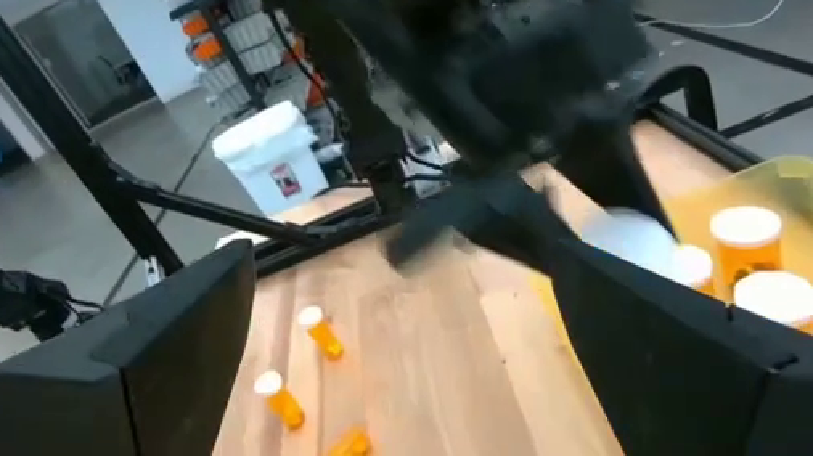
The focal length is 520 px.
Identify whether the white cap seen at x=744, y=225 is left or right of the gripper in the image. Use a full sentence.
Relative to the end effector, the white cap seen at x=744, y=225 falls on the right.

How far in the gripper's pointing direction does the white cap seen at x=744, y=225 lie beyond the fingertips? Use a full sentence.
The approach-axis offset between the TCP and the white cap seen at x=744, y=225 is 26.8 centimeters.

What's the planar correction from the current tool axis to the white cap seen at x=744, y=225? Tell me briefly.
The gripper should go 29.8 centimeters right and 12.8 centimeters down.

